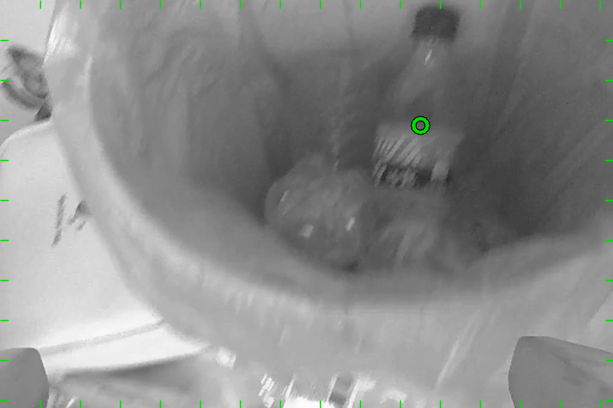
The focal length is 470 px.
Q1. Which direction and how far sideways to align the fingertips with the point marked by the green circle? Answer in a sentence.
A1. The lateral move that lines the hand up with the point marked by the green circle is 10.2 cm to the right.

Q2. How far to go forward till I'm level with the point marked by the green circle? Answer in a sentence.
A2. The axial distance from the jaws to the point marked by the green circle is 23.6 cm.

